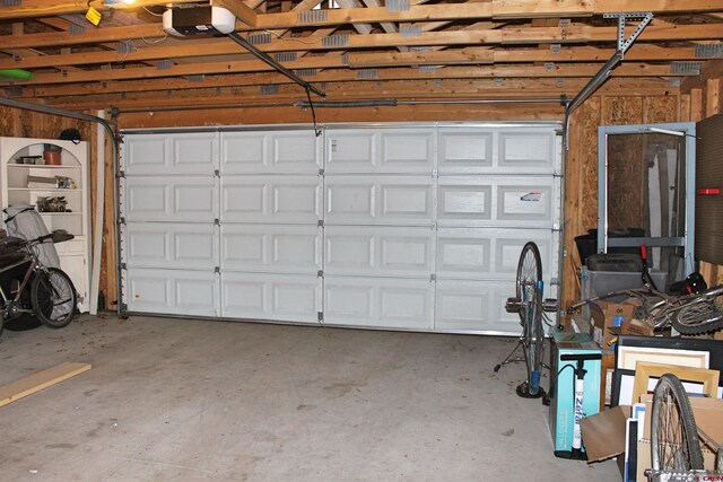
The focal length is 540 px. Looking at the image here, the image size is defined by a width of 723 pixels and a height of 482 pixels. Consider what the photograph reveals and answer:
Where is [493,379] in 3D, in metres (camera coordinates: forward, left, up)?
(4.52, -1.10, -1.17)

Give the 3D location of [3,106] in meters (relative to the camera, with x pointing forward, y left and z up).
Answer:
(6.36, 4.23, 1.59)

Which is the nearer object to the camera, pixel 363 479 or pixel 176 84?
pixel 363 479

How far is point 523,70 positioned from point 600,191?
1.46 metres

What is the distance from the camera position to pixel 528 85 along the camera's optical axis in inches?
213

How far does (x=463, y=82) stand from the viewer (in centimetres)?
545

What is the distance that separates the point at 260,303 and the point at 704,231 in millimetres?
4598

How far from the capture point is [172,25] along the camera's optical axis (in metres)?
3.33

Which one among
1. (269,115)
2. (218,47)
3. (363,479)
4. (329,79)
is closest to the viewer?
(363,479)

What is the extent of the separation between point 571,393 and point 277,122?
4518 millimetres

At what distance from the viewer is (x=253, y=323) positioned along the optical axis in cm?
645

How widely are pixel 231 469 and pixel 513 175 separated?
410cm

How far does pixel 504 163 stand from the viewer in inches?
226

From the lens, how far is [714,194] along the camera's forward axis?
4469 mm

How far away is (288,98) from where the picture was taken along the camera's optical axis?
20.1 ft

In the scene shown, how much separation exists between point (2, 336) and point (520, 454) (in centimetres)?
540

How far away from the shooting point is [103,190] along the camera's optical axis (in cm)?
693

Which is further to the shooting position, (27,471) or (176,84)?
(176,84)

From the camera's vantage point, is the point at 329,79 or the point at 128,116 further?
the point at 128,116

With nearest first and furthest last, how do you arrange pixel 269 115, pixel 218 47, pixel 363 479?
pixel 363 479
pixel 218 47
pixel 269 115

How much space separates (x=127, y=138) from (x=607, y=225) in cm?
569

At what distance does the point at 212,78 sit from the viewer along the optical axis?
17.8 ft

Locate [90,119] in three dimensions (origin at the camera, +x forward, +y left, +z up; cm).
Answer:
(645, 324, 146)
